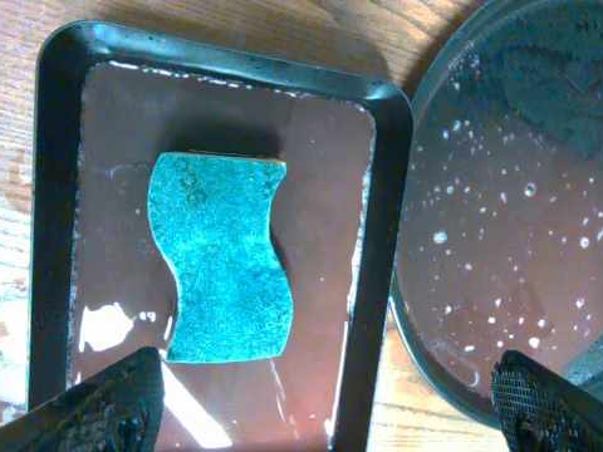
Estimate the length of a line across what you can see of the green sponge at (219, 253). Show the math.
True size ≈ 11.4 cm
Edge pixels: (214, 155), (226, 361)
Apparent size = √((226 − 214)² + (361 − 155)²) = 206 px
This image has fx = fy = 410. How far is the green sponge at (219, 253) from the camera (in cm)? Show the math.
Distance = focal length × true size ÷ apparent size = 410 × 11.4 ÷ 206 = 22.7 cm
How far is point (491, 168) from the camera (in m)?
0.295
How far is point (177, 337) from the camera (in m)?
0.222
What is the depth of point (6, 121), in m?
0.210
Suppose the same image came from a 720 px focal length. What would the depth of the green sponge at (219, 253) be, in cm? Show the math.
Distance = focal length × true size ÷ apparent size = 720 × 11.4 ÷ 206 = 39.8 cm
